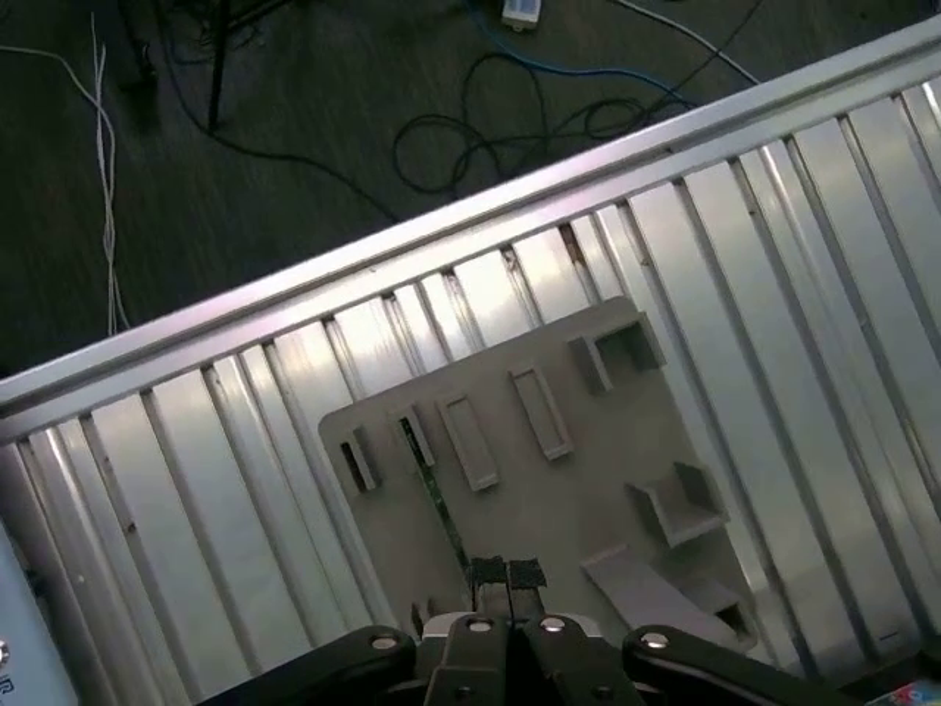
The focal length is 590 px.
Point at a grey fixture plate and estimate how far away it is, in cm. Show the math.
Location: (588, 472)
Endpoints: (386, 590), (700, 464)
Span in pixels = sqrt((700 - 386)**2 + (590 - 464)**2) = 338 px
Physical span ~ 19.8 cm
Distance = focal length * physical span / span in pixels = 590 * 19.8 / 338 = 34.6 cm
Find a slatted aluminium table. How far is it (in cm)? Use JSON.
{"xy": [221, 487], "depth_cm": 35.5}
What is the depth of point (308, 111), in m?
1.203
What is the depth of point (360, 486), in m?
0.332
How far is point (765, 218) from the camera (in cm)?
37.4
